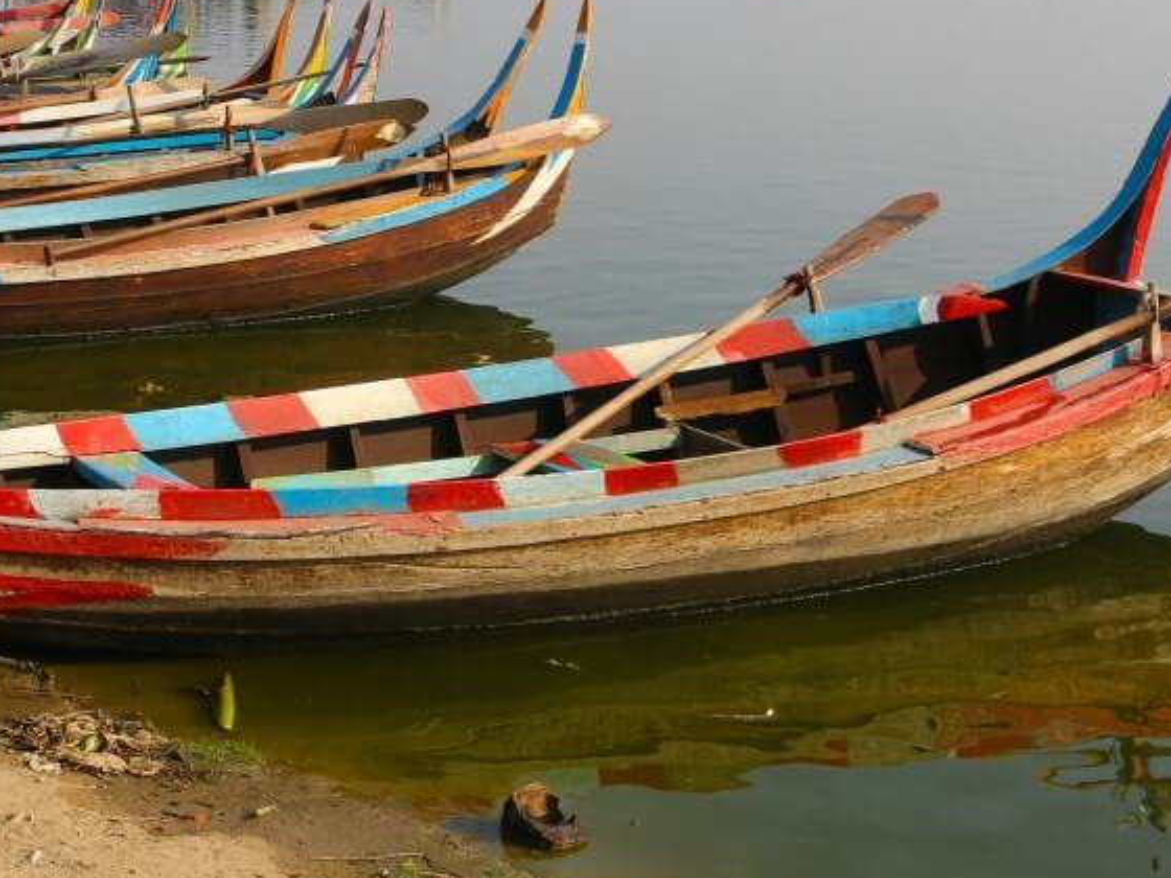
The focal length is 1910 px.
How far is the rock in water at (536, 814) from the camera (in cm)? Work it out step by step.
Opposite edges: (498, 824), (579, 824)
True span ~ 27.1 cm
Span in the image = 579 - 498 = 81 px
Depth = focal length * true span / span in the image = 1910 * 27.1 / 81 = 639.0 cm
